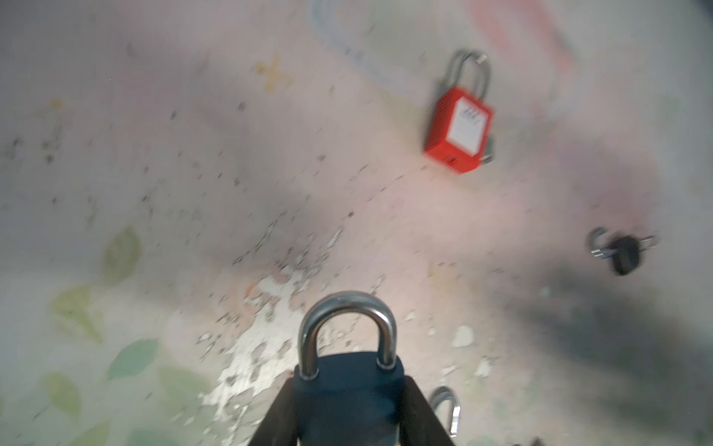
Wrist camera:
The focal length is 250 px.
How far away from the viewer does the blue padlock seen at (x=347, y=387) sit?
7.8 centimetres
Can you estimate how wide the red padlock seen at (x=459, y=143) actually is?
4.2 centimetres
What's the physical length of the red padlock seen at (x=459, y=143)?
10.4 centimetres
